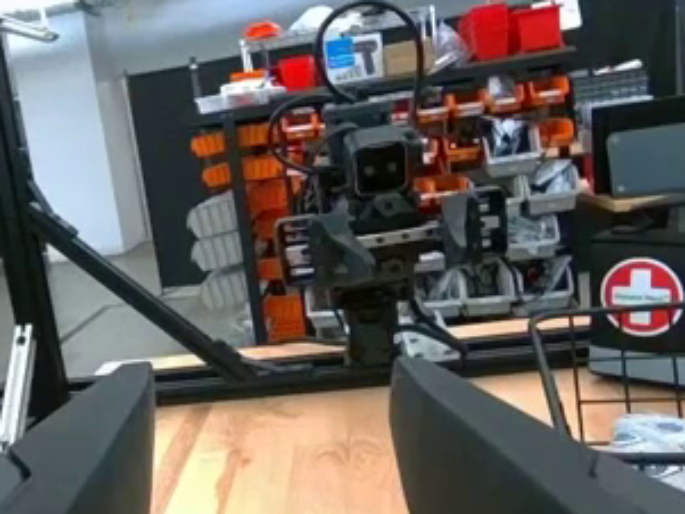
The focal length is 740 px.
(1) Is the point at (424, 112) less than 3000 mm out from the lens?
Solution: Yes.
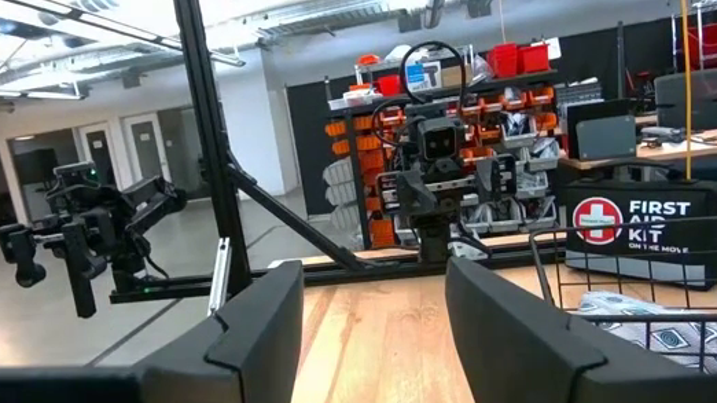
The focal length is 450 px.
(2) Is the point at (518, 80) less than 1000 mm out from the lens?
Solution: No.
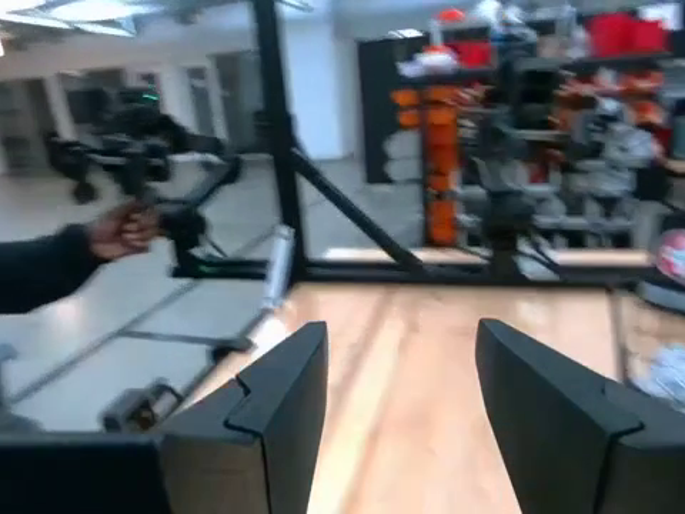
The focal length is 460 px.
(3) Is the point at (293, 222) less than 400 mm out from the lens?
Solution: No.
